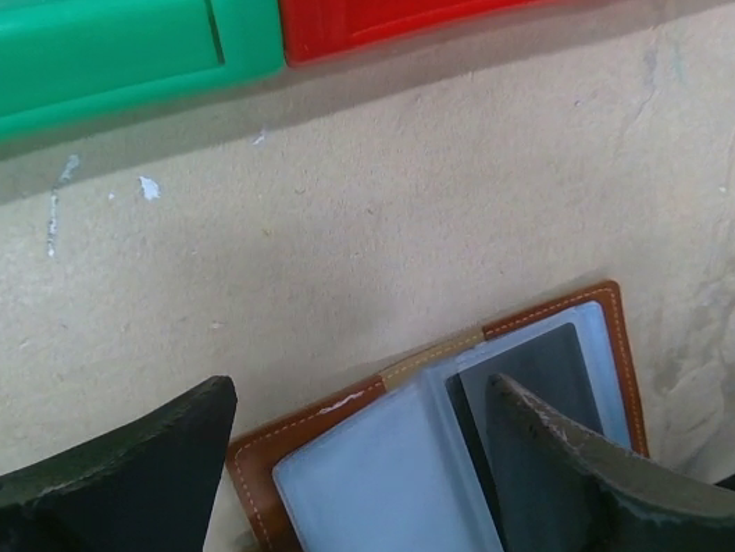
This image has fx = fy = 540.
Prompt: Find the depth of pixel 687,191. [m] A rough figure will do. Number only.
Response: 0.22

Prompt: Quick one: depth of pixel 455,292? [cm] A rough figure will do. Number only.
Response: 20

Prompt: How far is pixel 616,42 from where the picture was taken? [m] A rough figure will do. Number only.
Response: 0.20

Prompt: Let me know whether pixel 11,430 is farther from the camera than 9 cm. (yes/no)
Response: Yes.

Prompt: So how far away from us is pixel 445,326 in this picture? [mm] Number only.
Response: 197

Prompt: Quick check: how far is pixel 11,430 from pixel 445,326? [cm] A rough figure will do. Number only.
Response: 14

